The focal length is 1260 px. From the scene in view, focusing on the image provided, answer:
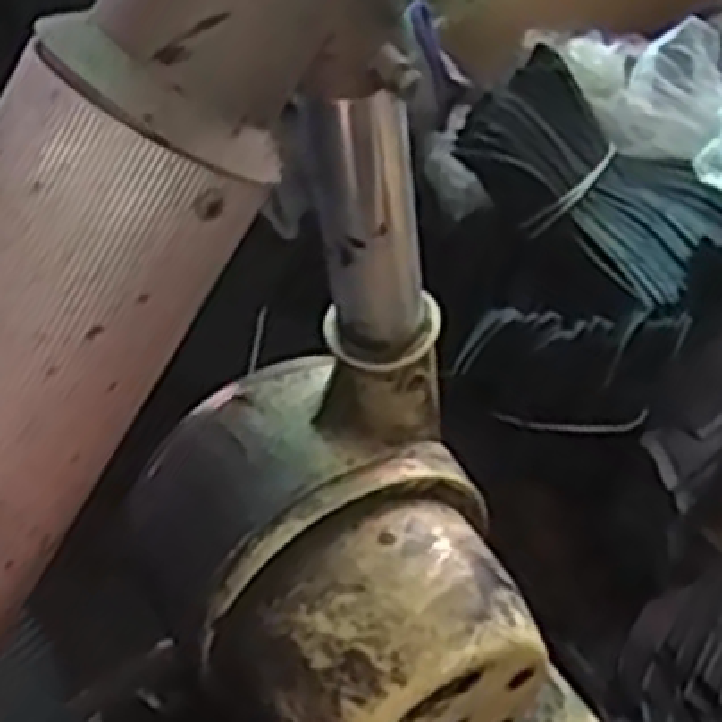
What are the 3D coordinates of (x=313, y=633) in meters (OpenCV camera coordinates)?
(-0.016, 0.091, 0.422)

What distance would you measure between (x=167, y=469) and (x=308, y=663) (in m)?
0.094

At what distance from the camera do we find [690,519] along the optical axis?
594mm

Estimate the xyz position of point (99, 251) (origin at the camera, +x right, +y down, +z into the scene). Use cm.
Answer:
(-5.8, -2.4, 27.8)

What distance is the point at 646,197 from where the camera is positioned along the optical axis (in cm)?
65.4

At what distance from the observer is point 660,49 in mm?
704

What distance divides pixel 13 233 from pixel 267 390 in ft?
0.653

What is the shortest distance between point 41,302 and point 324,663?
188mm

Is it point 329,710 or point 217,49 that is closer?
point 217,49

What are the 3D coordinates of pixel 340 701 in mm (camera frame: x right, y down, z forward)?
(-7, 112, 415)

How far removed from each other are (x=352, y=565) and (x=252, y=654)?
49 mm

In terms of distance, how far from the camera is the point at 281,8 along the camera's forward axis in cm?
27.2

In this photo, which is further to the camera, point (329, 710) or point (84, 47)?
point (329, 710)

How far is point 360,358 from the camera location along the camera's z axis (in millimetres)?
436

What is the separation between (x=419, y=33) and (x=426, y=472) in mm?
256

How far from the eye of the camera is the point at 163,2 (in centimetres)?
27.1

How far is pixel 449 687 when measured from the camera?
415mm

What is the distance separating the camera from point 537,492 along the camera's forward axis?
2.278ft

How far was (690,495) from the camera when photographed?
593 mm

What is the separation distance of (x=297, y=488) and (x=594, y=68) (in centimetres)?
37.1
